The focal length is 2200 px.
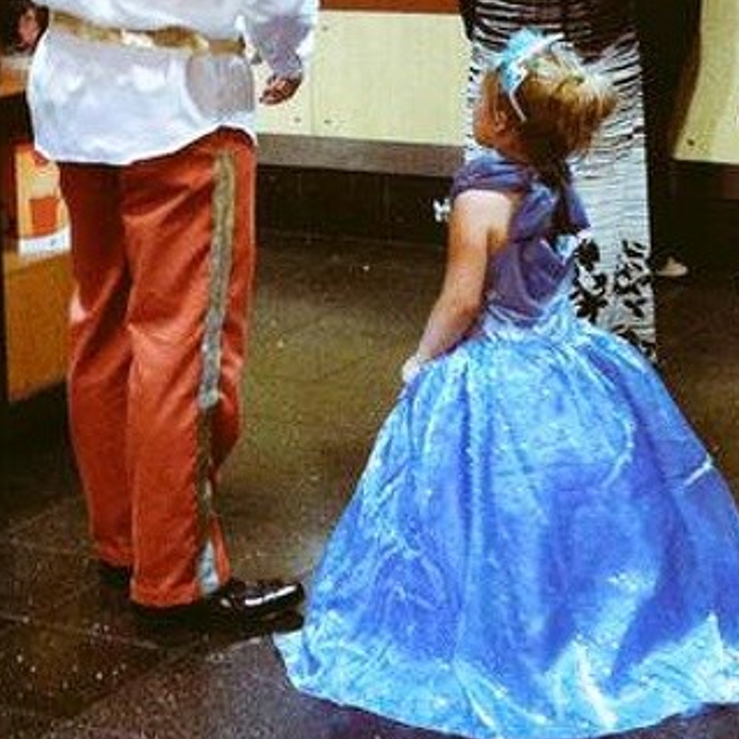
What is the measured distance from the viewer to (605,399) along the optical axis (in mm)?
3932

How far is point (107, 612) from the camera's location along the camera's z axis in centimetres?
440

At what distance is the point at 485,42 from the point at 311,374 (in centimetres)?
131

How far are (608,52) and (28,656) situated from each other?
1929mm

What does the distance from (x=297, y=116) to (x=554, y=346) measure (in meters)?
3.84

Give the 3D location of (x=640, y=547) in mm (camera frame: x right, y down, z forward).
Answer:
(476, 312, 3926)

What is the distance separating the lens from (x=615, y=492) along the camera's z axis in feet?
12.8

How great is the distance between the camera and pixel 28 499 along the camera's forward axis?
16.7ft

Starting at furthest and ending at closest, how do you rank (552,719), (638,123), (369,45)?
(369,45) > (638,123) > (552,719)

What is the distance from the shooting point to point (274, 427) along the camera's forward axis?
221 inches

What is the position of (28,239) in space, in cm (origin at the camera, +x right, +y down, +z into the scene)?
(-84, -32, 543)

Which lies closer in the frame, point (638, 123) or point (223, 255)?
point (223, 255)

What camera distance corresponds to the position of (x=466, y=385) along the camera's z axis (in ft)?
12.9

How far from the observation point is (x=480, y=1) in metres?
5.10

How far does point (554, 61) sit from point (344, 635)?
1.11 meters

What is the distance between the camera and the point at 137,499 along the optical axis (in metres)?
4.27

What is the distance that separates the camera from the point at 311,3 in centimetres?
417

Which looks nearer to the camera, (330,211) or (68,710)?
(68,710)

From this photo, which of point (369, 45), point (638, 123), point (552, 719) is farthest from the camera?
point (369, 45)

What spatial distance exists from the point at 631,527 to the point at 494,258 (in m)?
0.53

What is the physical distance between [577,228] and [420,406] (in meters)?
0.45

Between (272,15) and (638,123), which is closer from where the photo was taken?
(272,15)

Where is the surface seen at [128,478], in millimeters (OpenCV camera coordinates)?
(-484, 218, 4448)
